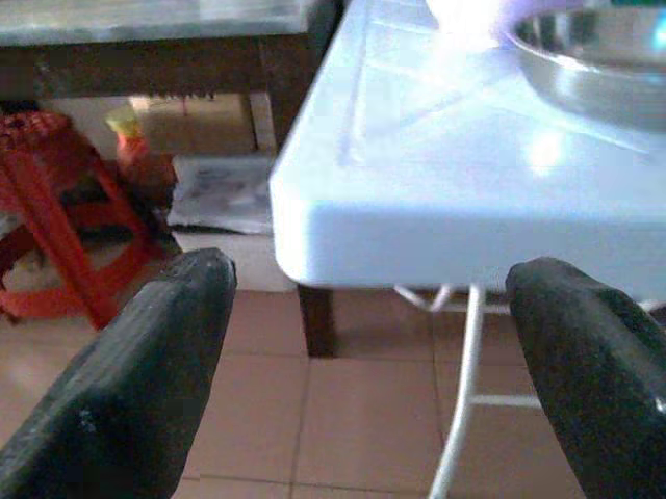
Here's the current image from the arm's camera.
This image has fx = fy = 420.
how far is it the spot at pixel (229, 84) to the white table seen at (417, 198)
No need to be exact. Answer: 0.47 meters
how far apart the spot at pixel (164, 352) and the spot at pixel (291, 422)
No need to be exact. Answer: 0.85 meters
Tell me the distance from the camera to the white table seen at (417, 198). No need to be exact. Answer: 0.17 meters
how far the spot at pixel (571, 446) from the spot at pixel (215, 73)
No need to be exact. Answer: 0.58 meters
Identify whichever of the spot at pixel (215, 73) and the spot at pixel (136, 322) lies farther from the camera. Answer: the spot at pixel (215, 73)
